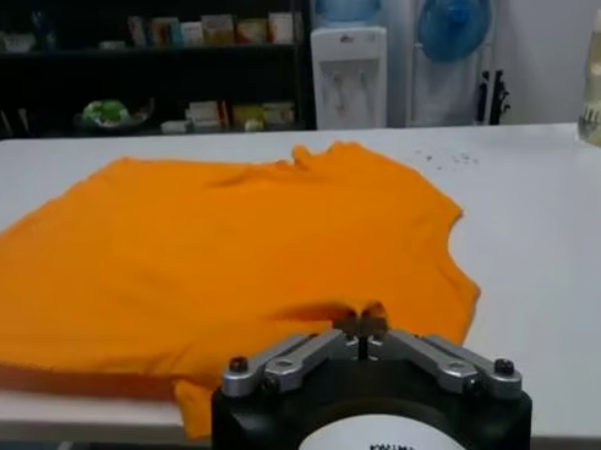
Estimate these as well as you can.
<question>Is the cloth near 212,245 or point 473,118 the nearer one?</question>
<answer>the cloth near 212,245</answer>
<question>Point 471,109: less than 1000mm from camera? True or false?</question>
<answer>false</answer>
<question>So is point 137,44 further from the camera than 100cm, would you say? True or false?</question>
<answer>true</answer>
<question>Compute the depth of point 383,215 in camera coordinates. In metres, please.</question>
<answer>0.461m</answer>
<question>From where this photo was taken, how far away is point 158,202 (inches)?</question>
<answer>21.6in</answer>
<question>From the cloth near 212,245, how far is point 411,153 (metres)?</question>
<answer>0.353m</answer>
